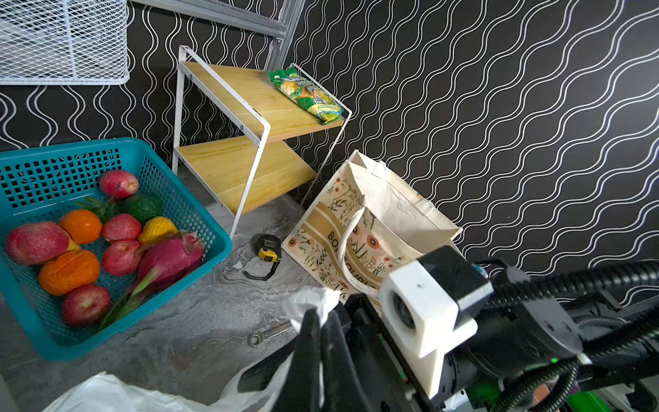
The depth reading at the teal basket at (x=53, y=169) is 43.0 centimetres.
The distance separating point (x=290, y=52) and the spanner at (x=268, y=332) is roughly 70.2 centimetres.
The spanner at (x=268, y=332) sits 48.4 centimetres from the camera.
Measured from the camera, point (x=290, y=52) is 69.3 centimetres away.
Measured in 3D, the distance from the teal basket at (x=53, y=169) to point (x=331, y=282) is 61.8 centimetres.
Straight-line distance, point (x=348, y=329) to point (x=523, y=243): 57.3 centimetres.
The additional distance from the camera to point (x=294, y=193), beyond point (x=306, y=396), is 78.1 centimetres.
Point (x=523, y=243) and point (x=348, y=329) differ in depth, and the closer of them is point (x=348, y=329).
